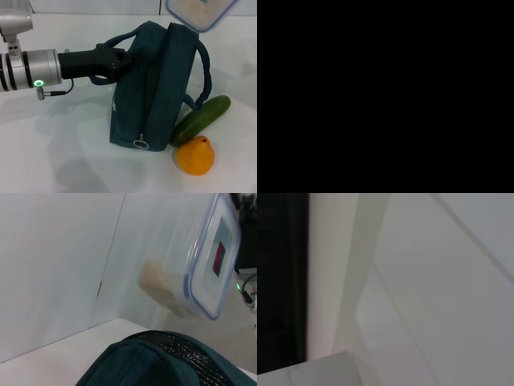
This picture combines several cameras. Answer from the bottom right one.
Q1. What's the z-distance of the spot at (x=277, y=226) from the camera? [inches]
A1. 82.1 inches.

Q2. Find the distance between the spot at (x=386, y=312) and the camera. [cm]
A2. 92.7 centimeters.

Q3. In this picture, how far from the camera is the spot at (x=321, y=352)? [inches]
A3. 86.2 inches.

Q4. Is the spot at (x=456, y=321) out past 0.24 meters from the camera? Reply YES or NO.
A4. YES.

